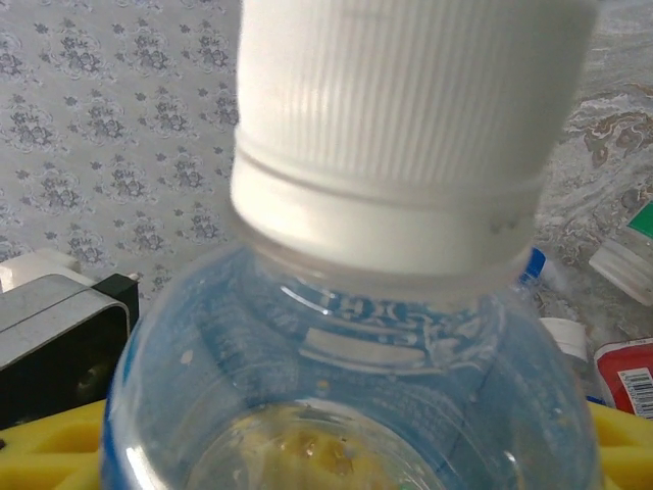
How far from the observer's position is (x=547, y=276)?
0.945 ft

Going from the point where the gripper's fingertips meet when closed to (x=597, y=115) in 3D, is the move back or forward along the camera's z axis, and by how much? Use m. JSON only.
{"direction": "forward", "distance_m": 0.226}

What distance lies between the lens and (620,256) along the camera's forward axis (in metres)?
0.222

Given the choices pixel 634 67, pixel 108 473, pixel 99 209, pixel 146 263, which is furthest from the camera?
pixel 146 263

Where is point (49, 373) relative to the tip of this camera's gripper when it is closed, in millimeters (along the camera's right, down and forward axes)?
(-70, -4, 4)

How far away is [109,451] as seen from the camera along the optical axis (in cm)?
6.1

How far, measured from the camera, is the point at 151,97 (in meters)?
0.563

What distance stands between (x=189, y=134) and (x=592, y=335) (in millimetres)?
561

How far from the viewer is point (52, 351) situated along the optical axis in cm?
9.7

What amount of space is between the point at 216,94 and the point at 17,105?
252mm

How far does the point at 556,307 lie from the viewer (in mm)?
273

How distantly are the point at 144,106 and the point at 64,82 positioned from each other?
9.7 centimetres

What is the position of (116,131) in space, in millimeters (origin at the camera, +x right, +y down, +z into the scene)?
(-296, -160, 554)

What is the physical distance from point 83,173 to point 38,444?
1.910 feet

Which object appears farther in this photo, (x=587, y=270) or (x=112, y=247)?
(x=112, y=247)

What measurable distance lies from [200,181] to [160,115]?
109 mm

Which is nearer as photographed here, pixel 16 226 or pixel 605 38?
pixel 605 38

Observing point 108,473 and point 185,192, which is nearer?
point 108,473

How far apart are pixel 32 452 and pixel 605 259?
0.879ft

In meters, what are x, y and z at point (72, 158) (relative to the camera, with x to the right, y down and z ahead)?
(-0.347, -0.118, 0.538)

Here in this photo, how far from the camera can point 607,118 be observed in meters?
0.311

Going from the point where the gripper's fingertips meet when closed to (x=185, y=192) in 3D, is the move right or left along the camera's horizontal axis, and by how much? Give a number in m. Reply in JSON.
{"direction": "left", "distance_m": 0.223}

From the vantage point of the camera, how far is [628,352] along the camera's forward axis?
184 mm

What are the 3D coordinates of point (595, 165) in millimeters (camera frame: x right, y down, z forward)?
(204, -61, 301)

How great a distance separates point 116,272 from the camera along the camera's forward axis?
59.9cm

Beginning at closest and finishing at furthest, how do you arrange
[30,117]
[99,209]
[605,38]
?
[605,38] < [30,117] < [99,209]

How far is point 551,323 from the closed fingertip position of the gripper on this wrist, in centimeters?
18.2
